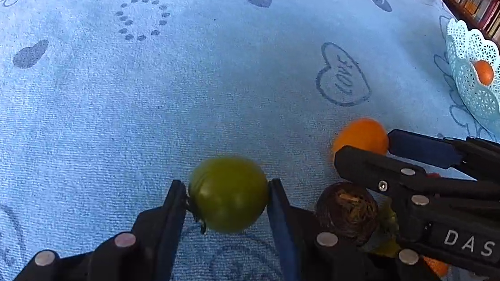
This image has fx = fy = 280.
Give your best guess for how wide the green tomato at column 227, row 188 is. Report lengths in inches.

About 1.3 inches.

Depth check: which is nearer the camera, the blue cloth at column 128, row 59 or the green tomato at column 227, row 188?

The green tomato.

